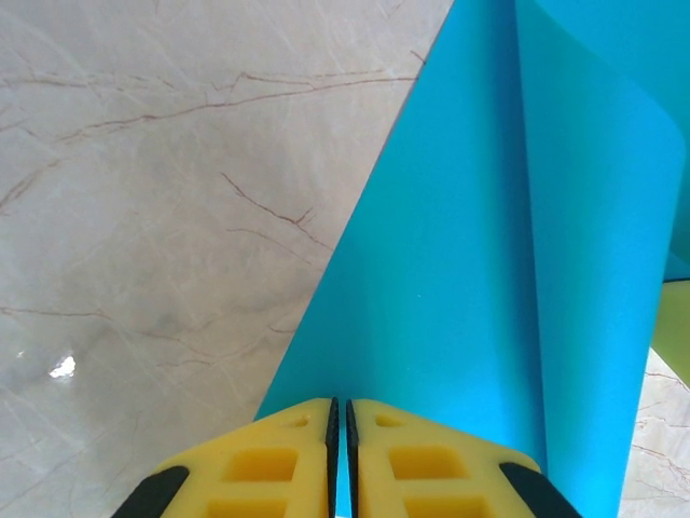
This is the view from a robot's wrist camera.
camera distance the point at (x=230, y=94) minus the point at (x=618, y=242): -1.2 inches.
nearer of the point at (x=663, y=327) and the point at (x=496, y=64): The point at (x=496, y=64).
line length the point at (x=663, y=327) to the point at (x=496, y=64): 3.2 inches.
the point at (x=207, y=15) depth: 2.7 inches.
